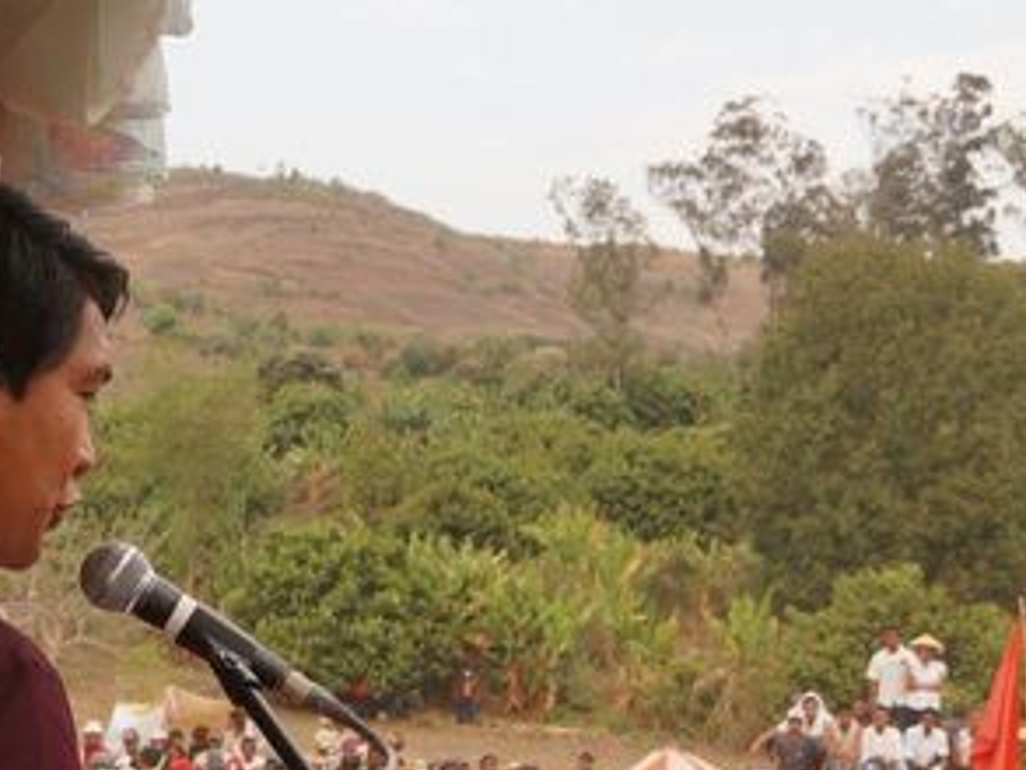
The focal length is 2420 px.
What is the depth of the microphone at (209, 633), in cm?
134.0
